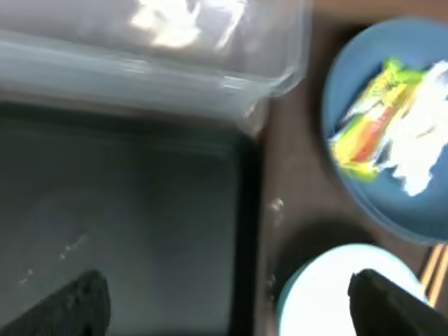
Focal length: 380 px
What's the approach-axis offset to the napkin near <437, 122> from the fingertips? (in centimeters) Digits only.
Answer:
25.0
Do I correct left or right to get aligned with the napkin near <437, 122>?
Answer:
right
